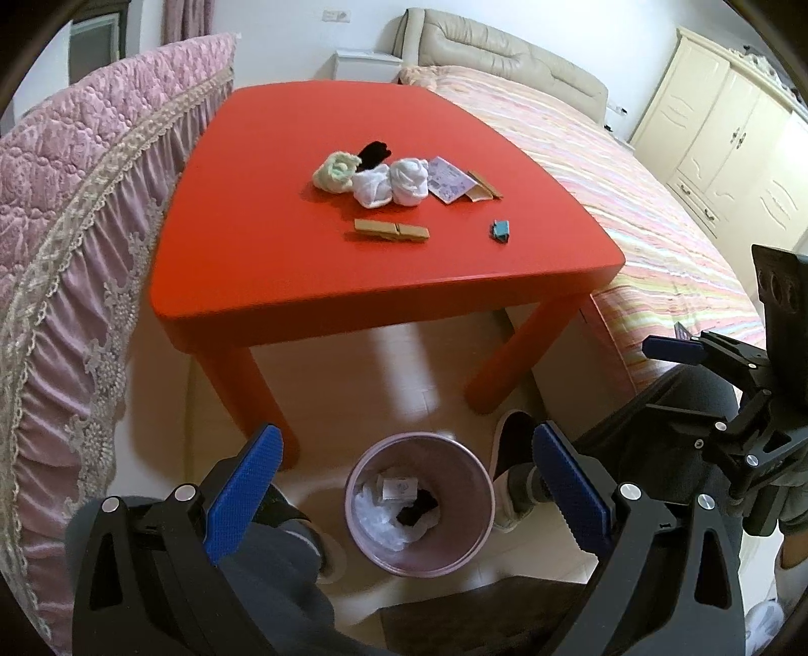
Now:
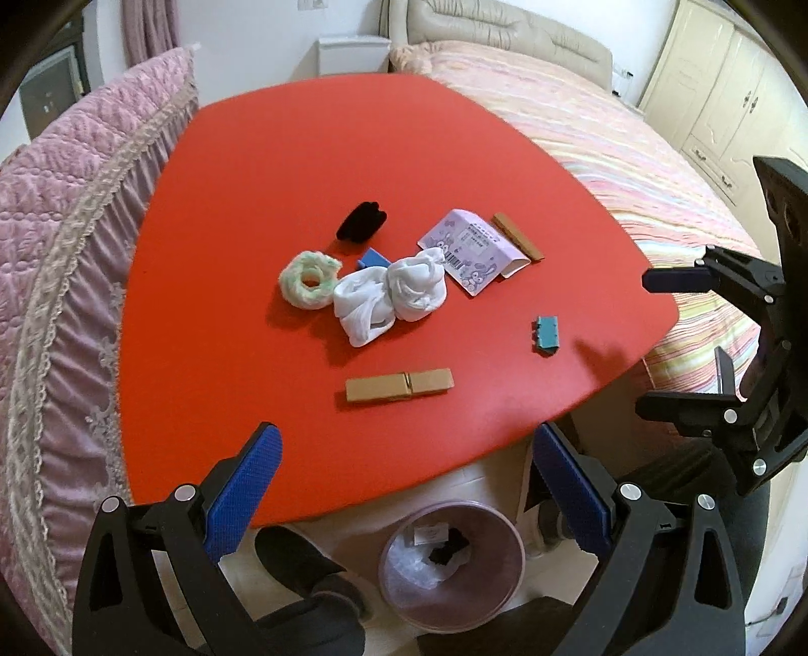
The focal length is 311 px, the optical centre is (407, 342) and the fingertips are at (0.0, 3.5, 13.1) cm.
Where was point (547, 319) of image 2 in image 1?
[501, 222]
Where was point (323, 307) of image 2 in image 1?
[342, 191]
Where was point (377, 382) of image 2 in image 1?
[376, 224]
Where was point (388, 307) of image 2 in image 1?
[388, 186]
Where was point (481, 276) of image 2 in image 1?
[453, 192]
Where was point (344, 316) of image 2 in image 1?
[358, 188]
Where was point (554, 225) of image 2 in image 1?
[515, 185]
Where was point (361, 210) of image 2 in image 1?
[373, 146]
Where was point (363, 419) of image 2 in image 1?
[363, 247]
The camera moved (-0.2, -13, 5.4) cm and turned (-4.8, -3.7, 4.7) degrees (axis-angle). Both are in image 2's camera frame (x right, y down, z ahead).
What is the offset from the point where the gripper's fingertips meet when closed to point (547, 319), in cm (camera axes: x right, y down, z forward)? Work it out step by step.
Match in image 1: (501, 222)
Lens distortion: too large to triangulate
Estimated depth: about 20.4 cm
Right of the camera: about 9.9 cm
Down from the camera: about -1.6 cm
From the fingertips = (right, down, depth) - fingertips = (9.9, -1.6, 20.4) - (0.0, 3.5, 13.1) = (9.9, -5.1, 7.3) cm
Between the fingers? no
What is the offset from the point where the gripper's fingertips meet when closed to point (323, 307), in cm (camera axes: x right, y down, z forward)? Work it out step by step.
Match in image 1: (342, 191)
Lens distortion: too large to triangulate
Estimated depth: about 18.1 cm
Right of the camera = (x - centre x) * depth / focal length = (323 - 407) * 18.1 / 311 = -4.9 cm
Down from the camera = (y - centre y) * depth / focal length = (307 - 342) * 18.1 / 311 = -2.0 cm
From the fingertips = (right, down, depth) - fingertips = (-4.9, -2.0, 18.1) - (0.0, 3.5, 13.1) = (-4.9, -5.5, 5.0) cm
Between the fingers? no
